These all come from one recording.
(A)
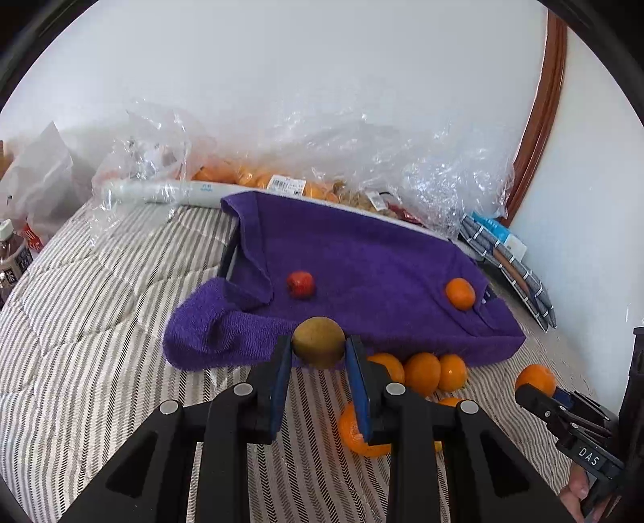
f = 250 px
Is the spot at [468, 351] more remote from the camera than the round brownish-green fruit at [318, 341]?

Yes

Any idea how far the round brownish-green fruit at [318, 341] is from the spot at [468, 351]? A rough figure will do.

I'd say 16cm.

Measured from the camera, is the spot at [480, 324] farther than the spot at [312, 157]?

No

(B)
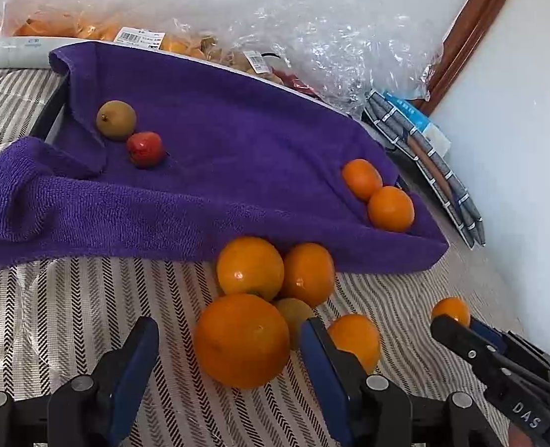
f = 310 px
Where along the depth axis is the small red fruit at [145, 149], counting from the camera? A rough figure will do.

The depth is 17cm.

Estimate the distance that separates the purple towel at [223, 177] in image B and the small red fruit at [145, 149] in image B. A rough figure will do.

Roughly 6cm in a straight line.

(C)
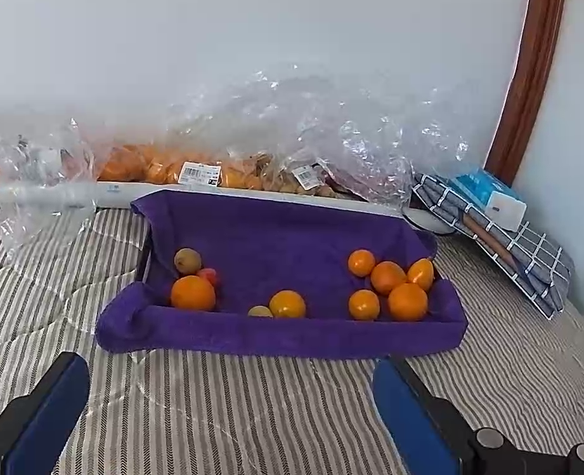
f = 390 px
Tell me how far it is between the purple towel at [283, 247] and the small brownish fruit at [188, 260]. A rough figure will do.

approx 13cm

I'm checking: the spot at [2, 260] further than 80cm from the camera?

No

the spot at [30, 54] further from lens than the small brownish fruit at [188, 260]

Yes

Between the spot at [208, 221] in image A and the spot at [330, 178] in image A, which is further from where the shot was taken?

The spot at [330, 178] in image A, it's more distant.

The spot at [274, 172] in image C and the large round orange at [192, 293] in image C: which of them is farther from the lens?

The farther one is the spot at [274, 172] in image C.

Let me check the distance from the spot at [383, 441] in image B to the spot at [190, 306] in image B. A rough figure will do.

Just about 11cm.

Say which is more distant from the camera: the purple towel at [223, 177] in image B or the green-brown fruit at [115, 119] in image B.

The purple towel lies farther out.

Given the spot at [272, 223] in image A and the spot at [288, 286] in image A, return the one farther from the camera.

Looks like the spot at [272, 223] in image A.

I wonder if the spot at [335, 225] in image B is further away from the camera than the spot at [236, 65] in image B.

No

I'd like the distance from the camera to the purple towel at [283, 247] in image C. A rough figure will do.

It's roughly 46cm from the lens.

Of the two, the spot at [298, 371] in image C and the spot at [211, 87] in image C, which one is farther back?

The spot at [211, 87] in image C lies farther out.

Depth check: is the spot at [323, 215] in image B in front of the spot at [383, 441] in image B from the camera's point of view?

No

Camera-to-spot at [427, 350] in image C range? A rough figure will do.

It's 37cm away.

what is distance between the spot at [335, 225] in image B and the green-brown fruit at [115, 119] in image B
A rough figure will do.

Just about 15cm.

